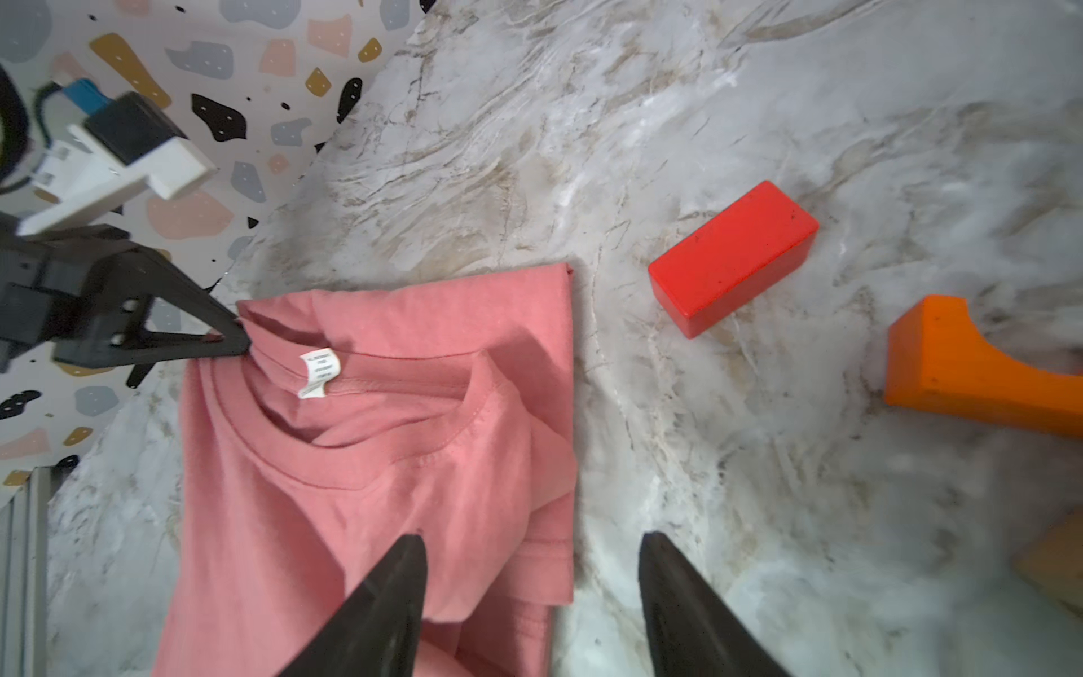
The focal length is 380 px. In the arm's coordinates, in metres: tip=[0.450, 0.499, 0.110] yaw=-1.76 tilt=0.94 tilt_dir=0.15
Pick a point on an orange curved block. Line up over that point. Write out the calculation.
Orange curved block: at (966, 370)
Spot straight below the gripper: (613, 534)
Gap right in the picture: about 0.117 m
Gap up in the picture: about 0.046 m
Picture right, in the arm's axes = (cos(yaw), sin(yaw)) = (cos(-1.76), sin(-1.76)) = (-0.188, -0.982)
Picture up, in the arm's axes = (-sin(yaw), cos(yaw)) = (0.982, -0.188)
Move = gap right * picture right + gap up * picture up = 0.117 * (-0.188, -0.982) + 0.046 * (0.982, -0.188) = (0.023, -0.124) m
Target = tip + move = (0.450, 0.499) + (0.023, -0.124) = (0.473, 0.375) m
Distance to move = sqrt(0.023^2 + (-0.124)^2) = 0.126 m
Already lined up (within 0.02 m)? 0.126 >= 0.02, so no
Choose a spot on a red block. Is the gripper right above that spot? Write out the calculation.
Red block: at (731, 257)
Spot straight below the gripper: (613, 534)
Gap right in the picture: about 0.062 m
Gap up in the picture: about 0.095 m
Picture right, in the arm's axes = (cos(yaw), sin(yaw)) = (cos(-1.76), sin(-1.76)) = (-0.188, -0.982)
Picture up, in the arm's axes = (-sin(yaw), cos(yaw)) = (0.982, -0.188)
Move = gap right * picture right + gap up * picture up = 0.062 * (-0.188, -0.982) + 0.095 * (0.982, -0.188) = (0.082, -0.079) m
Target = tip + move = (0.450, 0.499) + (0.082, -0.079) = (0.532, 0.420) m
Distance to move = sqrt(0.082^2 + (-0.079)^2) = 0.114 m
Lined up (within 0.02 m)? 0.114 >= 0.02, so no
